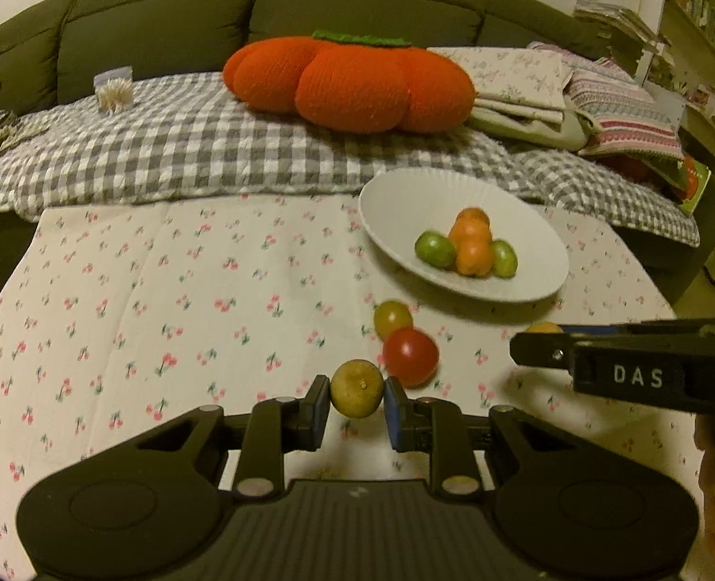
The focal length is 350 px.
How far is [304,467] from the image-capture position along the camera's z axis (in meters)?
0.177

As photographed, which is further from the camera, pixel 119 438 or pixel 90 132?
pixel 90 132

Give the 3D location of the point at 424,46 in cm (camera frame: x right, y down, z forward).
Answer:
(16.5, -60.9, 70.4)

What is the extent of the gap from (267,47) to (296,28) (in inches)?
18.23

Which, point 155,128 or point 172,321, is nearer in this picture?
point 172,321

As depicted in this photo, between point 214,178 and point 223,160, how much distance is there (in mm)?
23

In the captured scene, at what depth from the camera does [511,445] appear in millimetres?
72

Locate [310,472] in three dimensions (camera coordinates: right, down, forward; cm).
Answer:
(-2.7, 10.2, 17.5)

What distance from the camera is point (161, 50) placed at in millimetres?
606

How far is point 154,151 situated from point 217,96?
194mm

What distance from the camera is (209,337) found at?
233mm

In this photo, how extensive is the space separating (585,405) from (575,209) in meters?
0.322

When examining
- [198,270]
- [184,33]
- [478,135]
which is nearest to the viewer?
[198,270]

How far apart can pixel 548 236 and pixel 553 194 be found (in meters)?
0.198

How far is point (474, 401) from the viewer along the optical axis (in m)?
0.224

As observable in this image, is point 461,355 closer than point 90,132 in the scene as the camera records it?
Yes

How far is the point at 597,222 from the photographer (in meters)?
0.426

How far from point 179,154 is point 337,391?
339mm

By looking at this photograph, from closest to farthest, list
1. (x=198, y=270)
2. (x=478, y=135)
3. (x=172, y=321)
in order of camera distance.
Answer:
(x=172, y=321) → (x=198, y=270) → (x=478, y=135)

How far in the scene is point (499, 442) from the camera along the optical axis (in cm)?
8.1

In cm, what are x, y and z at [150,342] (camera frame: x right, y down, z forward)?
(-15.2, 3.7, 22.2)

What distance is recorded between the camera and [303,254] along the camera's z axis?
30.7 cm

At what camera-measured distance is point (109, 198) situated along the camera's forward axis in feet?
1.060
